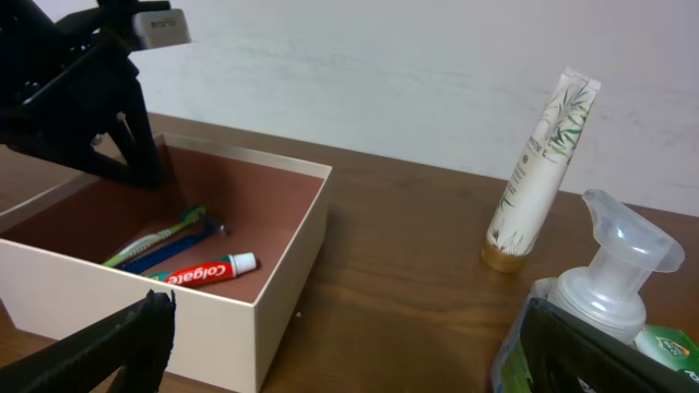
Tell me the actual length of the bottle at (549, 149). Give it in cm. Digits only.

20

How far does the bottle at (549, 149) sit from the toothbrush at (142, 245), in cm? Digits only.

39

